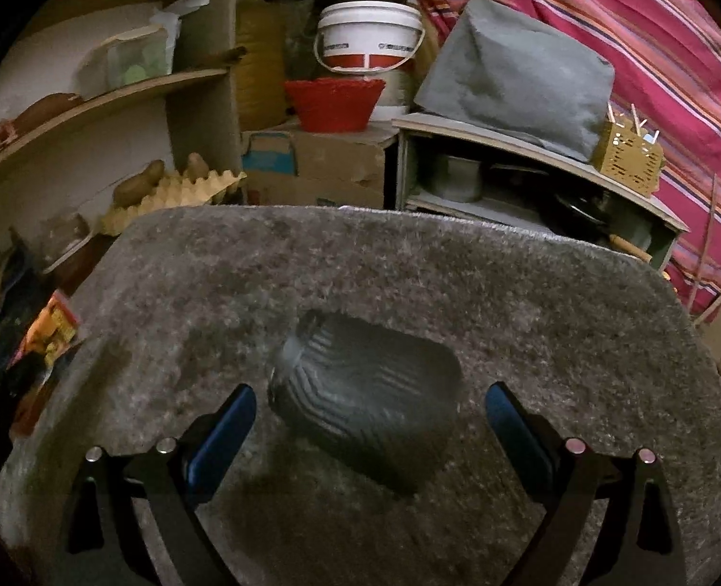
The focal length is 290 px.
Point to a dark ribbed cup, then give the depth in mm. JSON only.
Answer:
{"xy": [364, 392], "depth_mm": 101}

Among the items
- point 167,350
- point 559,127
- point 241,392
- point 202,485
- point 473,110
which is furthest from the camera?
point 473,110

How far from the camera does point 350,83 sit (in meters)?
0.49

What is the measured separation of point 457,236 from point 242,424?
0.23m

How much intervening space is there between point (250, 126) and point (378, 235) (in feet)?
1.82

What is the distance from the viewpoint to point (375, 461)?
0.09 metres

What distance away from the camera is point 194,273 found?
0.22m

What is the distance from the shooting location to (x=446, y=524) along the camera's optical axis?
0.10 metres

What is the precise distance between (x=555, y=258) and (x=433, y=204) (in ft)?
1.53

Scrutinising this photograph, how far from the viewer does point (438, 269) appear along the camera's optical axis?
8.86 inches

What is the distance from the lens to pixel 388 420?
0.10 meters

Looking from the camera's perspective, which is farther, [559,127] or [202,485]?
[559,127]

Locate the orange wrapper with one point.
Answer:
(48, 330)

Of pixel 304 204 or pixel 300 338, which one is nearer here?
pixel 300 338

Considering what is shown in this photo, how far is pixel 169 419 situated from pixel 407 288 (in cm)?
18.0

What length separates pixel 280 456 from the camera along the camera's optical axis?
0.408 ft

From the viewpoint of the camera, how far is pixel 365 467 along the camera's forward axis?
94 mm

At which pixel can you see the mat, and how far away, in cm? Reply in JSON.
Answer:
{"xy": [416, 263], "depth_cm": 22.8}

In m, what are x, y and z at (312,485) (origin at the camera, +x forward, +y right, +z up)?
(0.114, -0.023, -0.089)

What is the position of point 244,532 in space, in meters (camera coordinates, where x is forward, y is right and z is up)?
(0.093, -0.054, -0.108)
